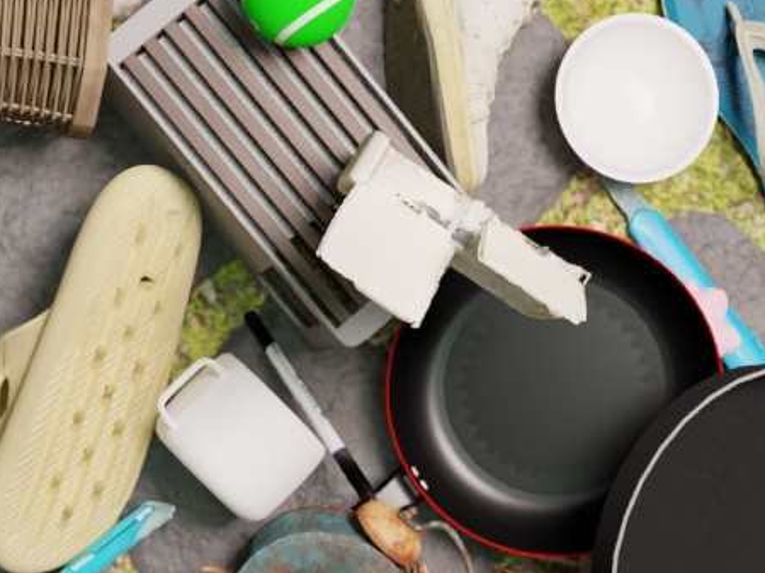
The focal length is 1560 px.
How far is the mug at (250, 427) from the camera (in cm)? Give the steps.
Endpoints: (174, 379), (292, 493)
Real size ≈ 10.2 cm
Size in pixels = √((292 − 174)² + (493 − 379)²) = 164 px
Depth = focal length × real size / size in pixels = 1560 × 10.2 / 164 = 97.0 cm
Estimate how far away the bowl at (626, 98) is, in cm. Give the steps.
Endpoints: (636, 12), (636, 184)
Real size ≈ 11.4 cm
Size in pixels = 184 − 12 = 172 px
Depth = focal length × real size / size in pixels = 1560 × 11.4 / 172 = 103.4 cm
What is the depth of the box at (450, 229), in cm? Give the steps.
Endpoints: (348, 165), (580, 323)
Real size ≈ 15.0 cm
Size in pixels = √((580 − 348)² + (323 − 165)²) = 281 px
Depth = focal length × real size / size in pixels = 1560 × 15.0 / 281 = 83.3 cm
